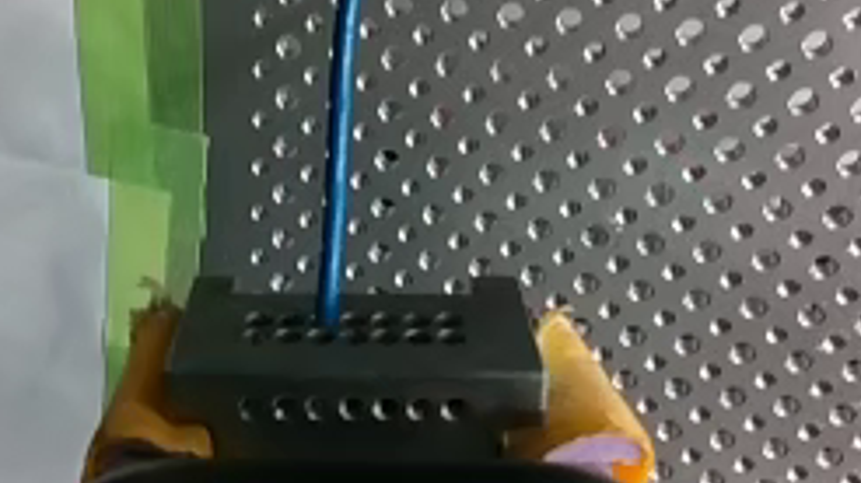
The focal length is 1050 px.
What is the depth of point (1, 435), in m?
0.507
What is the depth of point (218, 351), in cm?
11.9
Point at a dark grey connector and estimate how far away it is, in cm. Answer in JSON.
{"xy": [355, 341], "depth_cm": 12.2}
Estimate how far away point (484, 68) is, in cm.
37.7
